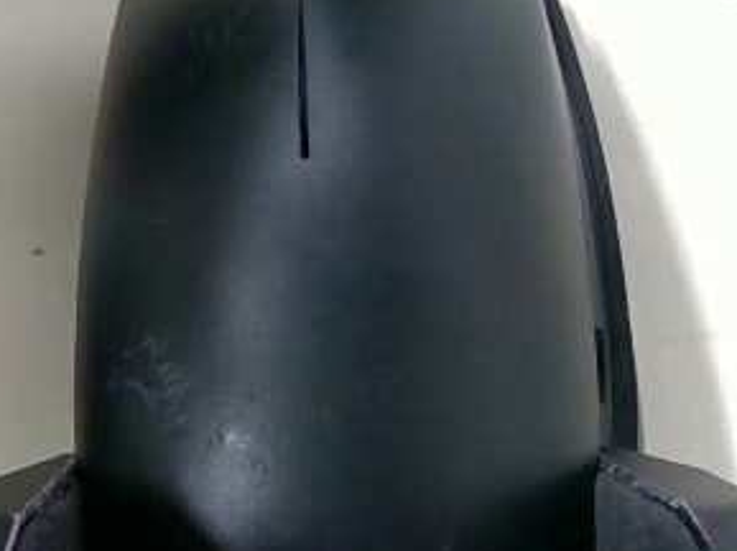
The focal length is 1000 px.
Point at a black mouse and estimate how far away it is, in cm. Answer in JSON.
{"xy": [340, 409], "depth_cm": 8.7}
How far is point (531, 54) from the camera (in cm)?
10.8
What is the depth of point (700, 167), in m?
0.137
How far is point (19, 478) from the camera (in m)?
0.091
